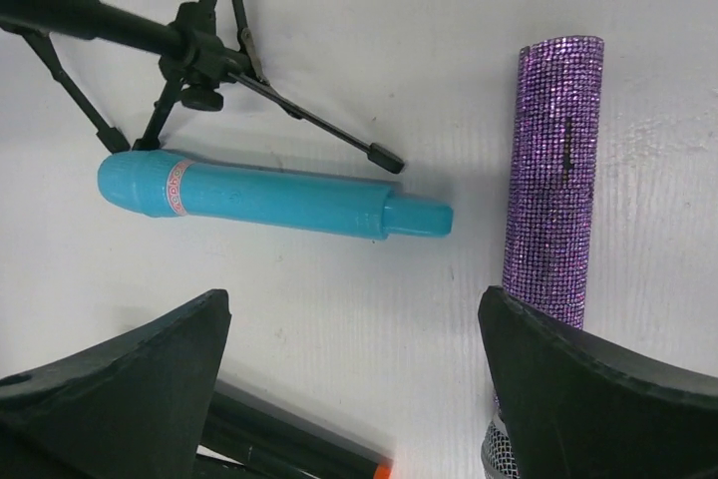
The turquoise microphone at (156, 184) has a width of 3.3 centimetres.
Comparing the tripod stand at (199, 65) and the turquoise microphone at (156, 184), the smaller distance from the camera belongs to the tripod stand.
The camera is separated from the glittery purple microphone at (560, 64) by 18.6 centimetres.
